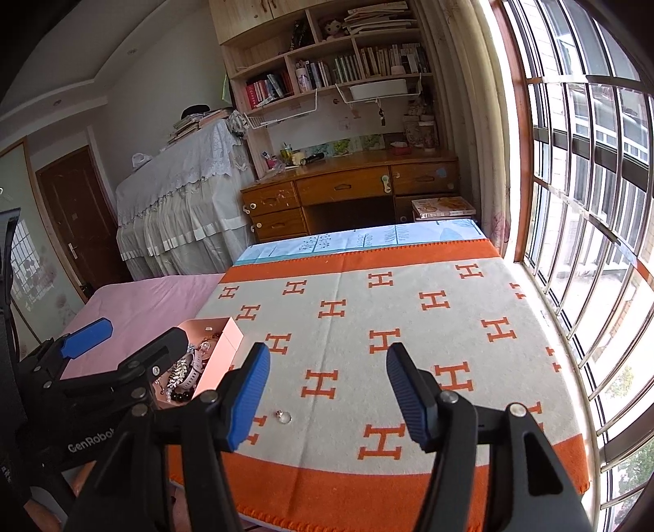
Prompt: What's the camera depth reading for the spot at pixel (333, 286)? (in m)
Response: Approximately 0.48 m.

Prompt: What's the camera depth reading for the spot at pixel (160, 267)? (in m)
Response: Approximately 1.64 m.

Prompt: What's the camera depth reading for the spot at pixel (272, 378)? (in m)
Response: Approximately 0.34 m.

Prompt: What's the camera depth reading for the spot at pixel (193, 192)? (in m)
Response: Approximately 1.34 m.

